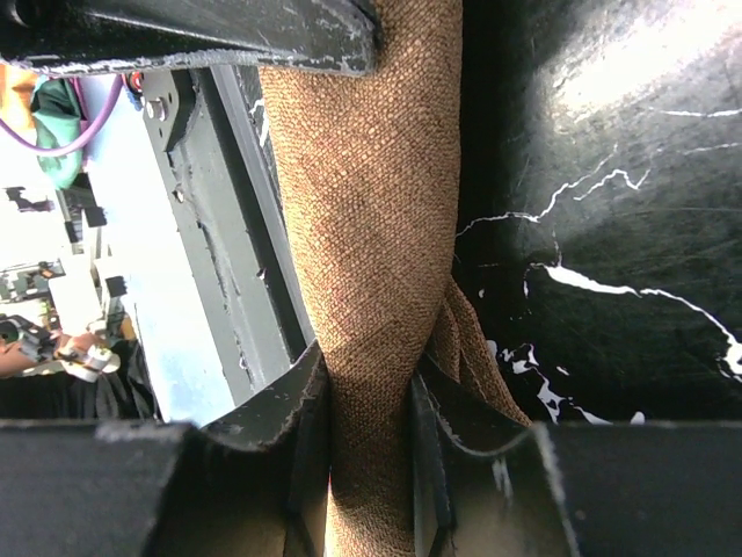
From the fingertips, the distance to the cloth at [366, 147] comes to 73 mm.
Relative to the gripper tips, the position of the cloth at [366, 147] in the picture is higher.
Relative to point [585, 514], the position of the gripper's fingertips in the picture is higher.
